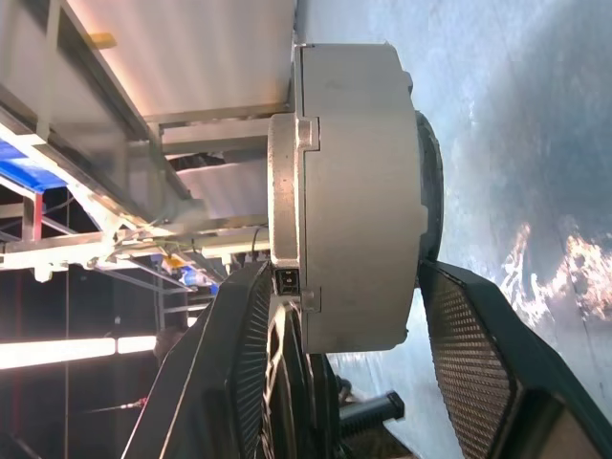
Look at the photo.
As seen in the photo, which lies farther from the camera: point (498, 148) or point (433, 250)?
Point (498, 148).
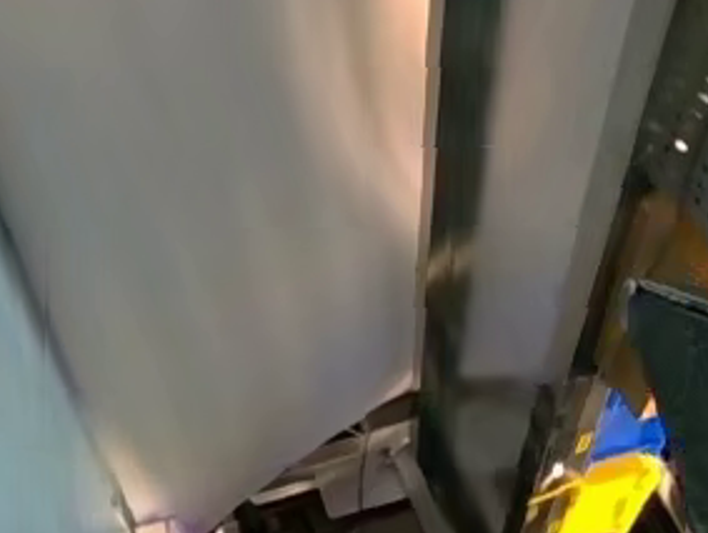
As seen in the photo, which lies farther from the camera: point (706, 309) or point (223, 206)?
Point (223, 206).
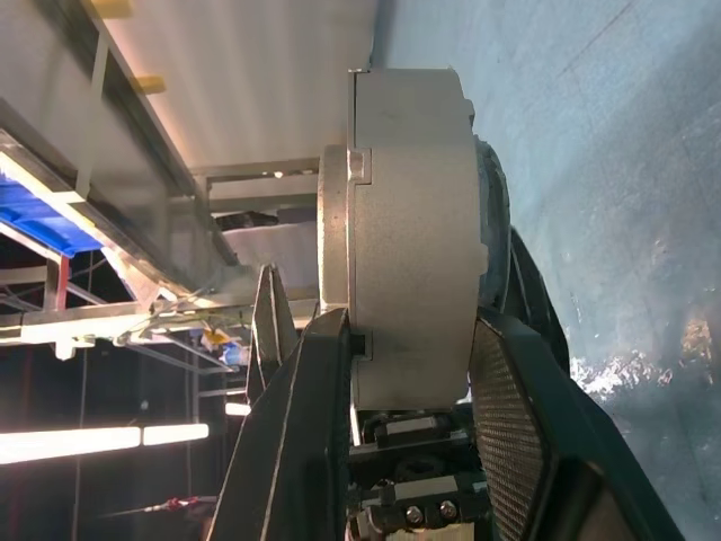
As seen in the photo, which lies farther from the camera: point (640, 62) or point (105, 212)?
Point (105, 212).
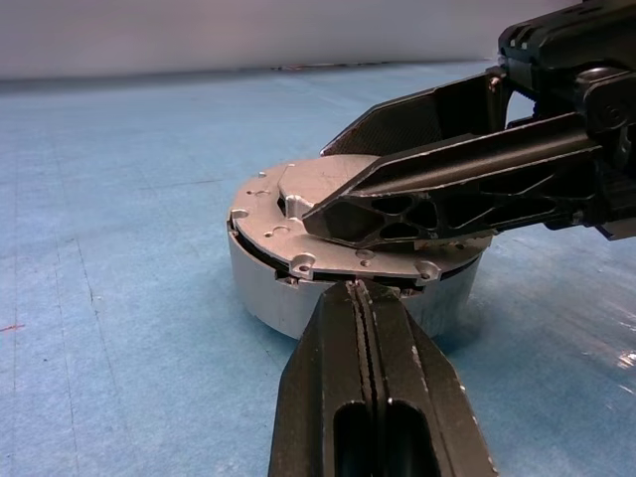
As seen in the photo, which lies farther from the camera: point (567, 449) or point (371, 390)?
Point (567, 449).
